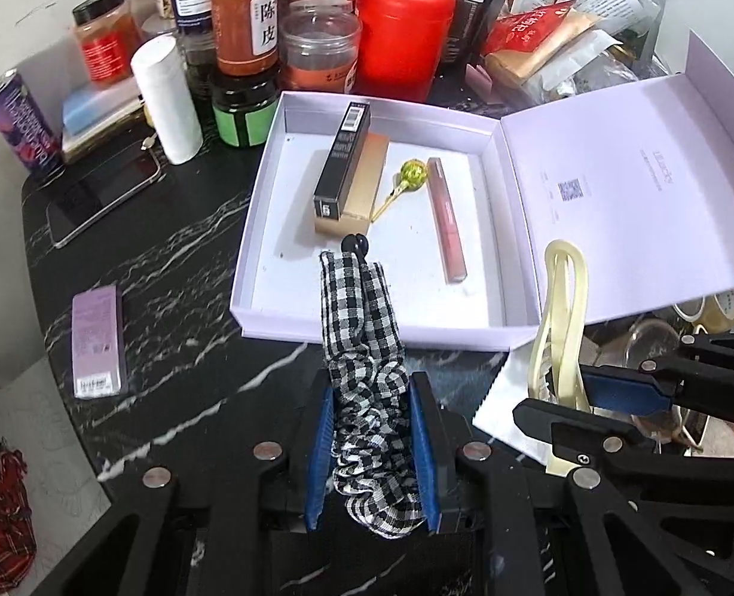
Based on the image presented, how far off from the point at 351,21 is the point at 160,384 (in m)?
0.36

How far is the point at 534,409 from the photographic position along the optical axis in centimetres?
12.4

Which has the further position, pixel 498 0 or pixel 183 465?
pixel 498 0

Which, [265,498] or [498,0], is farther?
[498,0]

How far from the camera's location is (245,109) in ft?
0.96

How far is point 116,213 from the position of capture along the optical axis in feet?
0.98

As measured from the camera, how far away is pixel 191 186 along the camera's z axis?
12.52 inches

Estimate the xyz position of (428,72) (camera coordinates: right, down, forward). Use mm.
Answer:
(68, -245, 342)

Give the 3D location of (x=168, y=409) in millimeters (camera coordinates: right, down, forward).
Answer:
(-153, 87, 245)

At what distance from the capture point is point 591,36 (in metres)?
0.30

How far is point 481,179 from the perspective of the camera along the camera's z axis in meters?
0.36

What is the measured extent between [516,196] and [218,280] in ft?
0.86

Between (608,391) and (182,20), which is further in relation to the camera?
(182,20)

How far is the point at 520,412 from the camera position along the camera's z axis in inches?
5.11

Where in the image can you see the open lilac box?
(262, 216)

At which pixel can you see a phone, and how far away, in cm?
[101,192], 29.9 cm

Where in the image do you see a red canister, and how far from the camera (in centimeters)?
(406, 37), 28.9 centimeters

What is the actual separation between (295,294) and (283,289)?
0.035 feet

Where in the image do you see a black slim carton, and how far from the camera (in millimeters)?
[343, 159], 263 millimeters

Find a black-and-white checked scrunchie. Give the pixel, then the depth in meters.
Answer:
(364, 360), 0.111 meters

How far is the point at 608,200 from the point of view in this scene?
23.5 cm

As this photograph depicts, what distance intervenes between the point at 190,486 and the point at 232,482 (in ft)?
0.04

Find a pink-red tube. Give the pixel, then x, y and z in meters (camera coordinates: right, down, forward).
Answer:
(446, 219), at (0.071, -0.070, 0.318)
